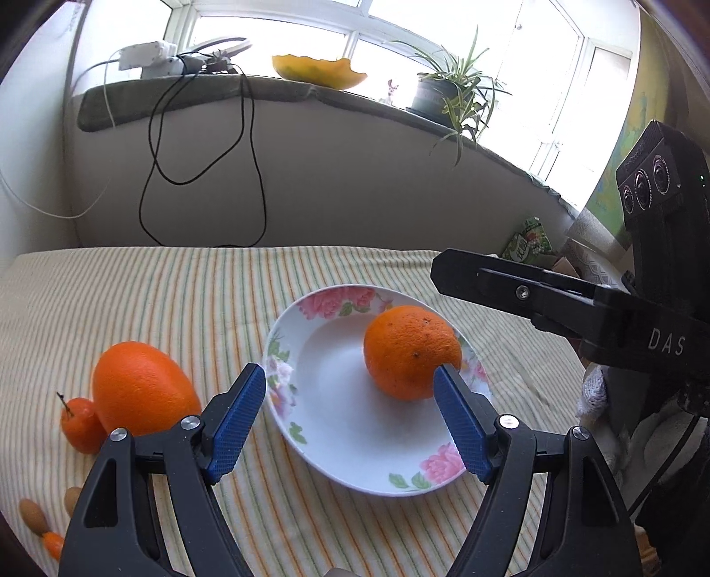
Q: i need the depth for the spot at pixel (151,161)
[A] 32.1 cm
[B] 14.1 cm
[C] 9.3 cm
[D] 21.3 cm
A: [A] 32.1 cm
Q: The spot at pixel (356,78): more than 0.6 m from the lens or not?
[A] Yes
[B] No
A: [B] No
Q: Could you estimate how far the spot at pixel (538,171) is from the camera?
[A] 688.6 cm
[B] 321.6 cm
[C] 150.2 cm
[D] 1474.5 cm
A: [C] 150.2 cm
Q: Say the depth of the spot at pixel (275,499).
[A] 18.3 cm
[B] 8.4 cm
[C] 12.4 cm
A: [C] 12.4 cm
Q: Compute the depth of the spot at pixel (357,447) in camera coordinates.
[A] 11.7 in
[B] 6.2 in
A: [B] 6.2 in
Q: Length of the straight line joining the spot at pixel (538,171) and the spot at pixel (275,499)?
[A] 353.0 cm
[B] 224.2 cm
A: [B] 224.2 cm
